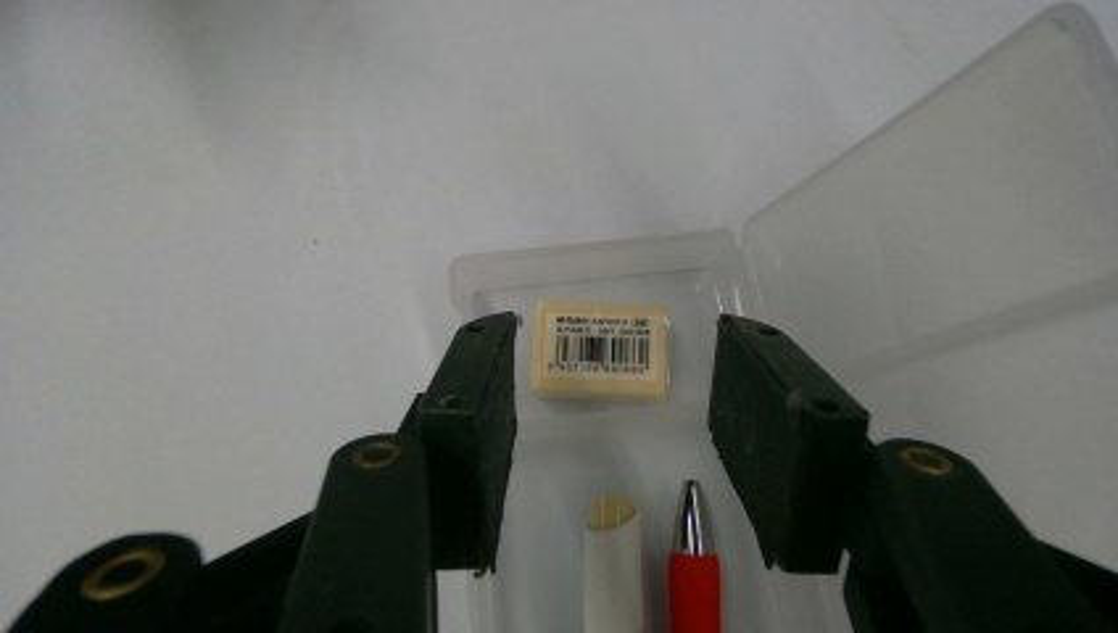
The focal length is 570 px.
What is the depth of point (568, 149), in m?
0.17
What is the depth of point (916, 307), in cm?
10.4
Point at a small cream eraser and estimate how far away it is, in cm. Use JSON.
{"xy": [599, 349], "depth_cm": 13.9}
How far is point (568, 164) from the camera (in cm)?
17.2
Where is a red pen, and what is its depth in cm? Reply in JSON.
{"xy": [692, 563], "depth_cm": 12.6}
